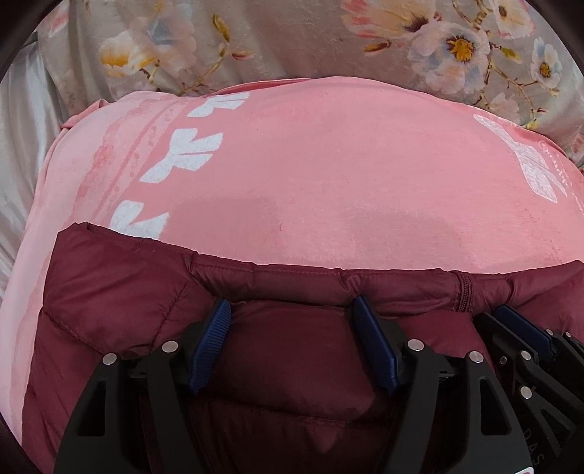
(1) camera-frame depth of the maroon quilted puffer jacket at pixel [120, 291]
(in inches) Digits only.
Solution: 3.6
